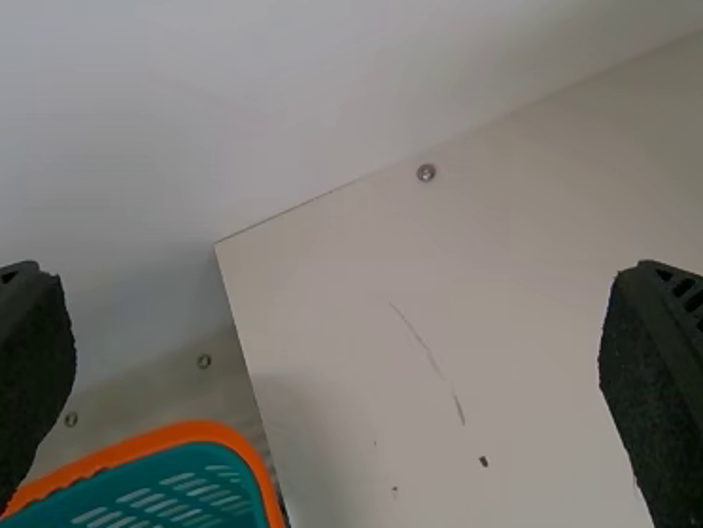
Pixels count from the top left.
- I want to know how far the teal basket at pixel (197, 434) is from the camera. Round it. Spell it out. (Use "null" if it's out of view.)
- Forty-six centimetres
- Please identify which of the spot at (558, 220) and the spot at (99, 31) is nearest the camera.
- The spot at (99, 31)
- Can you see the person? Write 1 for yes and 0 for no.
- 0
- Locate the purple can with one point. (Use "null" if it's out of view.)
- null
